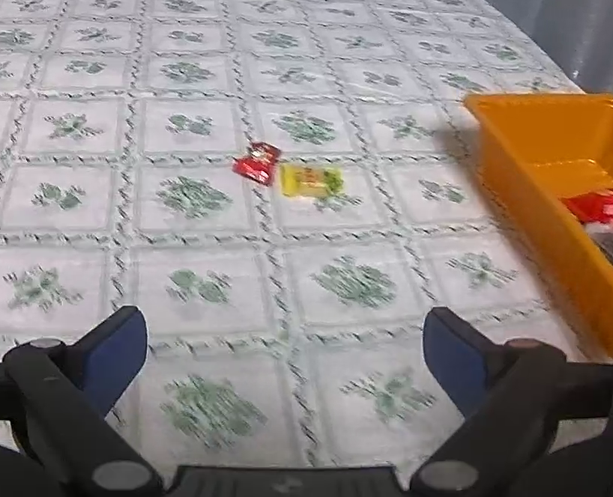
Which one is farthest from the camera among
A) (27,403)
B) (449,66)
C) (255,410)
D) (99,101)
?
(449,66)

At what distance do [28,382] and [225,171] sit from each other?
0.367 m

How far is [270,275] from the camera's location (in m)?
0.373

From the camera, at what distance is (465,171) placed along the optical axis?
1.601 ft

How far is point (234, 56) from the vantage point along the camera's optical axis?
563mm

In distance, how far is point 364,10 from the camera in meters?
0.708

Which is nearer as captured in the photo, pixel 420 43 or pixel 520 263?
pixel 520 263

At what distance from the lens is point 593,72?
1249 millimetres

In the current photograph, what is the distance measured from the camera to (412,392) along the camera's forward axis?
1.061ft

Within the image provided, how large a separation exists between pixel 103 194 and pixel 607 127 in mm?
490

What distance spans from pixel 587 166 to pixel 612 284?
0.824 ft

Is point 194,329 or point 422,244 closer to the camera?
point 194,329

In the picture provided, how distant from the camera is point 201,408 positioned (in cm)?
29.7

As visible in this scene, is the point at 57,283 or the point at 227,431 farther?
the point at 57,283

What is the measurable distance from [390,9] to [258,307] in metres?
0.552

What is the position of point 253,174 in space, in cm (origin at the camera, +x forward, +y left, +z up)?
(43.8, 4.2, 5.9)

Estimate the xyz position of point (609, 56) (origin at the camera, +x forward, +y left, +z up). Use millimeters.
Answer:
(1210, -775, 462)

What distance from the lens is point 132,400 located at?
0.292 metres

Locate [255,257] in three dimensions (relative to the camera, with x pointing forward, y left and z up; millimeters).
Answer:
(381, 34, -6)

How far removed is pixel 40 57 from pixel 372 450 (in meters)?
0.478

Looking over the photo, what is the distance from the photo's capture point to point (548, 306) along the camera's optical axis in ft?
1.264

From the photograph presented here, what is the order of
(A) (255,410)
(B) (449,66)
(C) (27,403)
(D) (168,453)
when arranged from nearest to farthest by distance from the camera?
(C) (27,403), (D) (168,453), (A) (255,410), (B) (449,66)

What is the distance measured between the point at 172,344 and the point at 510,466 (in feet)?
0.910
